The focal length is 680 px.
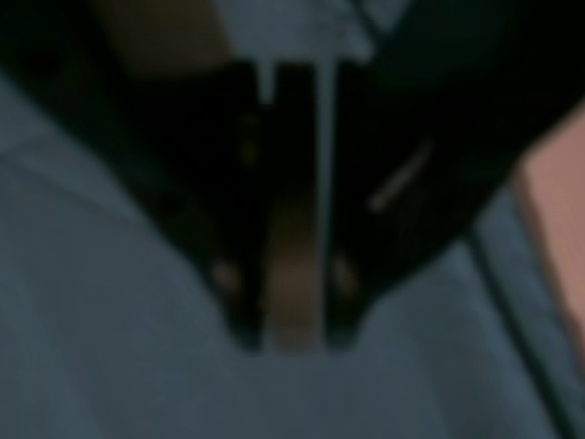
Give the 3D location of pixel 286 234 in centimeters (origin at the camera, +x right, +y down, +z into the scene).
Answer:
(-0.1, 0.2, 10.0)

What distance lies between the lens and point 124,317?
243mm

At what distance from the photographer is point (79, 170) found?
0.245m

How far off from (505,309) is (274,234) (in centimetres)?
19.2

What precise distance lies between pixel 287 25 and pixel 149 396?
0.148m

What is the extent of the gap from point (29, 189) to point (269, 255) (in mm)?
167

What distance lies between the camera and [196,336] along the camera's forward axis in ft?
0.810

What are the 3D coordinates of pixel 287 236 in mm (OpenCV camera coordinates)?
(-1, 3, 100)

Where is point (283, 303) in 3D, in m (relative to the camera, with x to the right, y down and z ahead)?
(-0.002, 0.014, 0.104)

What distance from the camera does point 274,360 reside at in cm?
25.1

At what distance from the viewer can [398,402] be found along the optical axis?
257 millimetres

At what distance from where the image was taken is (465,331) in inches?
10.37

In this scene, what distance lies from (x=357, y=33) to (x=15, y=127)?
0.428ft

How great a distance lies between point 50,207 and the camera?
0.242m

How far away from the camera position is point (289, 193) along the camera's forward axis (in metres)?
0.099

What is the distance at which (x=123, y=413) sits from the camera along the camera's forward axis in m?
0.241
